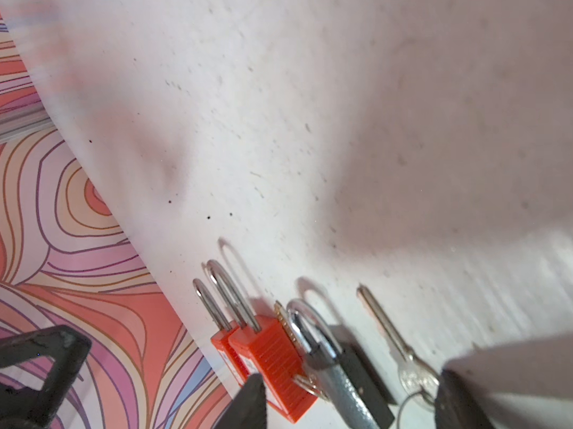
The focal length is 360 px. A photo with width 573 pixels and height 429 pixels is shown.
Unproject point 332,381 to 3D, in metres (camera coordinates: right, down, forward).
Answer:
(0.018, 0.056, 0.131)

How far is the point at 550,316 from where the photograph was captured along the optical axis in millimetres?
56

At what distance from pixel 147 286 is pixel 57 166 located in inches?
11.29

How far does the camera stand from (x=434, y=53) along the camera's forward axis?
0.05 m

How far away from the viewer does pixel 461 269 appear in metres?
0.07

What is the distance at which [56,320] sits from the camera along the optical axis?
2.402 feet

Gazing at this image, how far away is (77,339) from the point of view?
0.579ft

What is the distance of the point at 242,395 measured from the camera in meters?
0.09

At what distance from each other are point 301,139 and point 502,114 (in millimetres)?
54

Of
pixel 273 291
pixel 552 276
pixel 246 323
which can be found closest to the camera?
pixel 552 276

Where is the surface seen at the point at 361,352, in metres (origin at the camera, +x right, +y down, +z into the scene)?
(0.028, 0.046, 0.129)

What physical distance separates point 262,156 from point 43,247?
30.56 inches

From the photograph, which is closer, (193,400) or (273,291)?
(273,291)

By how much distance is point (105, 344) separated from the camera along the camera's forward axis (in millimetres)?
744

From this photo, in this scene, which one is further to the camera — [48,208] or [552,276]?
[48,208]

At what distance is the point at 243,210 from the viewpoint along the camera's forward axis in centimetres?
15.3

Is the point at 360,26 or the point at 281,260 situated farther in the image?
the point at 281,260

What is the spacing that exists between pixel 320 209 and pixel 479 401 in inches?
2.43

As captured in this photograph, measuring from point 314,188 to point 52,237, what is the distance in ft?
2.61

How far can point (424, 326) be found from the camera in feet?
0.29

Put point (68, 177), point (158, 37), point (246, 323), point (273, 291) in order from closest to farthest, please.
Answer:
point (158, 37)
point (273, 291)
point (246, 323)
point (68, 177)

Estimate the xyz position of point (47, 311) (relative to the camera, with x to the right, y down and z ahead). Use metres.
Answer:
(-0.415, 0.158, 0.732)

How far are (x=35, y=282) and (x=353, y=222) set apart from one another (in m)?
0.80
